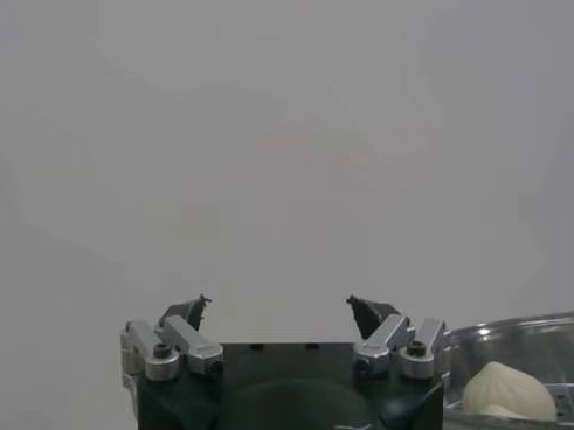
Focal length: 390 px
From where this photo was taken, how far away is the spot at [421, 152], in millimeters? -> ~655 mm
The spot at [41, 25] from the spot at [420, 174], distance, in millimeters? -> ~625 mm
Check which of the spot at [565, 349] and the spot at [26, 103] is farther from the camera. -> The spot at [26, 103]
